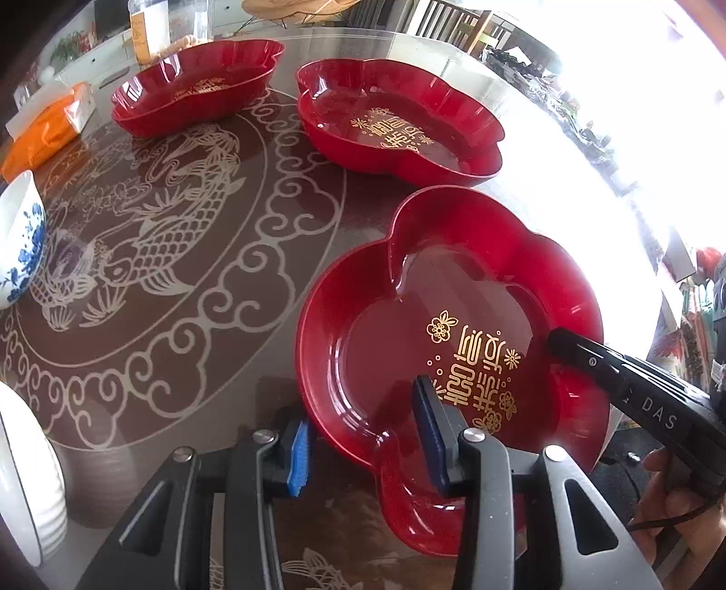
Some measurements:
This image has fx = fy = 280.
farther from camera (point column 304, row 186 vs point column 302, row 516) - Point column 304, row 186
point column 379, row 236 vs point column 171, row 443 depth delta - 6.2 centimetres
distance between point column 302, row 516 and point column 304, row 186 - 18.8 centimetres
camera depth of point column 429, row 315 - 14.2 centimetres
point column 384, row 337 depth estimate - 13.4 centimetres
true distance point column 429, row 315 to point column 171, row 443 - 14.9 centimetres
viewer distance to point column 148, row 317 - 11.6 centimetres
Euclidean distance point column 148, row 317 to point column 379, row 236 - 14.2 centimetres
